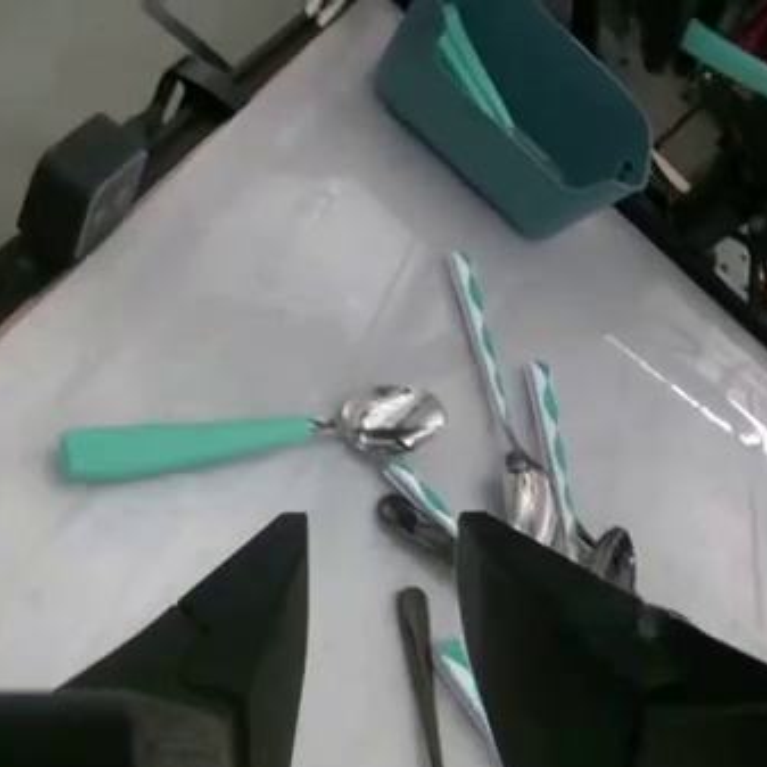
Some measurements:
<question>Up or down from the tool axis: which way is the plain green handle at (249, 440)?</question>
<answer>down</answer>
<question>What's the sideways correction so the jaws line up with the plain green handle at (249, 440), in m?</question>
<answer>left: 0.036 metres</answer>
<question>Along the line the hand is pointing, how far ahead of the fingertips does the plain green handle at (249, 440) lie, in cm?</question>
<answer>18.6 centimetres</answer>
